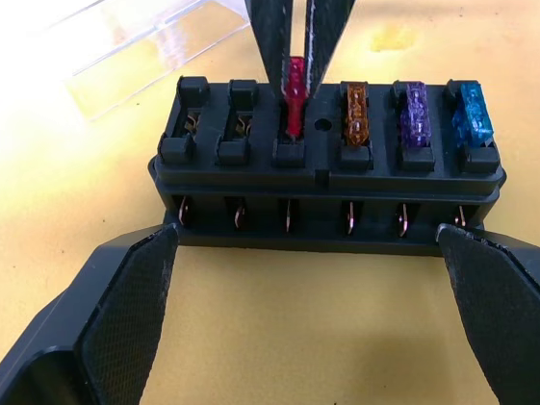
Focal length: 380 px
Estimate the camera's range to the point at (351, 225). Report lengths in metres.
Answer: 0.108
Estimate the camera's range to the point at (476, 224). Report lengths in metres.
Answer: 0.101
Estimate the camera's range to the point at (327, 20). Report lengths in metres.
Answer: 0.082
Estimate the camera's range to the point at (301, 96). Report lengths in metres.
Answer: 0.096
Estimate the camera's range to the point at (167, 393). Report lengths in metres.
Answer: 0.098
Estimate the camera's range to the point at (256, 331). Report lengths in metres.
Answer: 0.106
